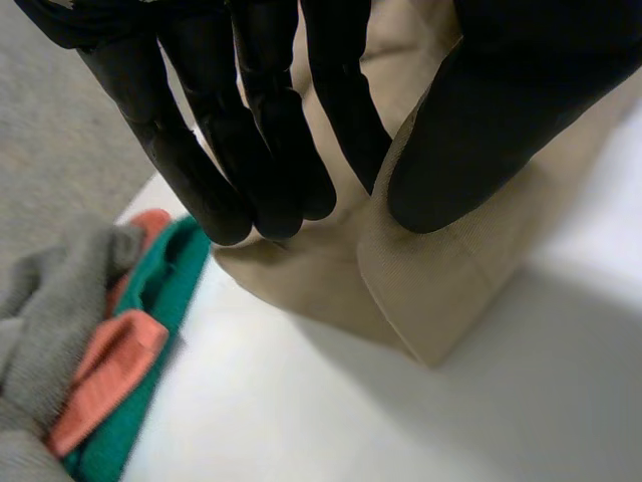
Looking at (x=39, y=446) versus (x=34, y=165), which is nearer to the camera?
(x=39, y=446)

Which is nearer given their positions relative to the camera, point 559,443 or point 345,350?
point 559,443

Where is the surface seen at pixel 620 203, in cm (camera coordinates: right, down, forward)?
(10.3, -1.4, 13.4)

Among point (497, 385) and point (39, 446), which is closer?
point (497, 385)

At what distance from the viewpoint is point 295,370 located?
182 mm

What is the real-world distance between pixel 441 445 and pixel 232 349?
0.415 ft

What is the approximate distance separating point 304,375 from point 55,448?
15.8cm

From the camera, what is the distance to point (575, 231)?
13.8cm

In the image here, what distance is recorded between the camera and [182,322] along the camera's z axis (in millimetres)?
261

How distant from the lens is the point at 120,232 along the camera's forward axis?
1.087 feet

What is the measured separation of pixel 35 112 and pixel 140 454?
18.44 inches

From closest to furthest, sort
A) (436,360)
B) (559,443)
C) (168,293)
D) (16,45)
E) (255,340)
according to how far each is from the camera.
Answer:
1. (559,443)
2. (436,360)
3. (255,340)
4. (168,293)
5. (16,45)

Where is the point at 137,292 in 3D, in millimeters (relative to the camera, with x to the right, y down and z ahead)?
(-123, 32, 263)

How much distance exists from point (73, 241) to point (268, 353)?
0.230 metres

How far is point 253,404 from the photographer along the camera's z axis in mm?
186

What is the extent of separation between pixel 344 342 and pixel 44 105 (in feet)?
1.721

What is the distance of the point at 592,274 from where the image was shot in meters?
0.128

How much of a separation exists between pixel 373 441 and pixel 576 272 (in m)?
0.091

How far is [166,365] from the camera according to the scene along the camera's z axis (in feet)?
0.804

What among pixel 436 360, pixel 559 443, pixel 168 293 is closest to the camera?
pixel 559 443

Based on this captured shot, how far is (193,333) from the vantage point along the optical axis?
0.247 m

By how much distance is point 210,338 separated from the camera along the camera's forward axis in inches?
9.20

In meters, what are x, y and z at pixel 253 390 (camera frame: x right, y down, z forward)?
(-0.033, 0.071, 0.191)
